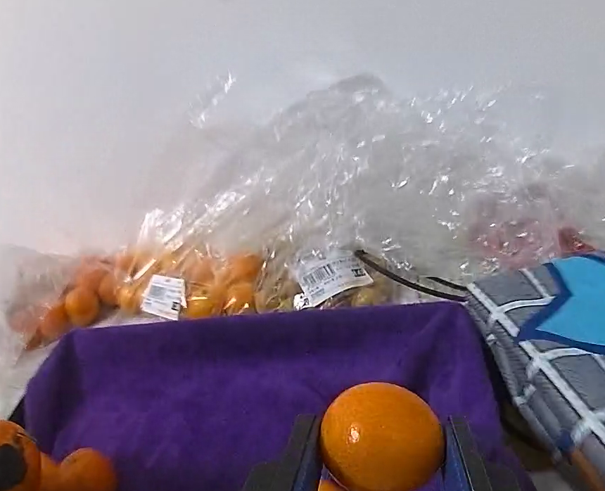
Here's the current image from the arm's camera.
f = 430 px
1. How far from the camera would you say the spot at pixel column 181, row 332 is? In centimeters, please. Roughly is fine. Number only.
31
2. Ranking the spot at pixel column 311, row 363 and the spot at pixel column 520, row 112 by distance from the camera, which comes out farther?
spot at pixel column 520, row 112
3. What's the camera's distance to the spot at pixel column 470, row 7? In centimeters, please. Roughly is fine. Number only.
34
4. Guess how far the spot at pixel column 280, row 34 is from the lens. In centimeters, please. Roughly is fine. Number only.
38
